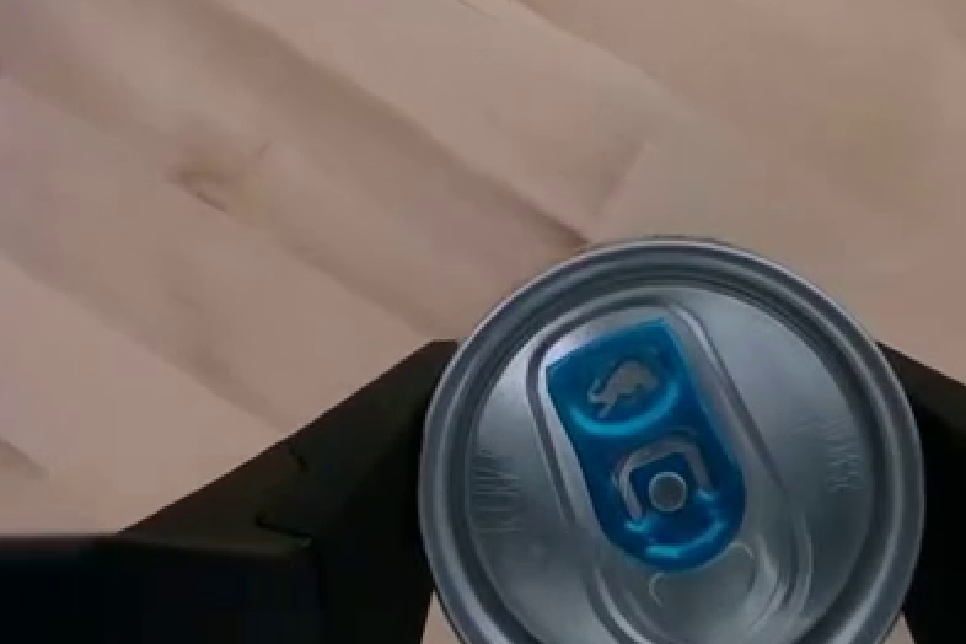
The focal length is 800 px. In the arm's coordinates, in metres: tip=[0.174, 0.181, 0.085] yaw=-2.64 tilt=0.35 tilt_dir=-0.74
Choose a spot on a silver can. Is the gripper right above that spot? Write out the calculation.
Silver can: pixel (674, 458)
Going straight down, the gripper lands at: (659, 367)
Error right in the image ≈ 0.002 m
Error up in the image ≈ -0.002 m
Image right, in the arm's axes = (cos(yaw), sin(yaw)) = (cos(-2.64), sin(-2.64)) = (-0.877, -0.481)
Image up, in the arm's axes = (-sin(yaw), cos(yaw)) = (0.481, -0.877)
Move = error right × image right + error up × image up = 0.002 × (-0.877, -0.481) + (-0.002) × (0.481, -0.877) = (-0.003, 0.001) m
Goal = tip + move = (0.174, 0.181) + (-0.003, 0.001) = (0.171, 0.182) m
Distance to move = √((-0.003)² + 0.001²) = 0.003 m
Lined up (within 0.02 m)? 0.003 < 0.02, so yes
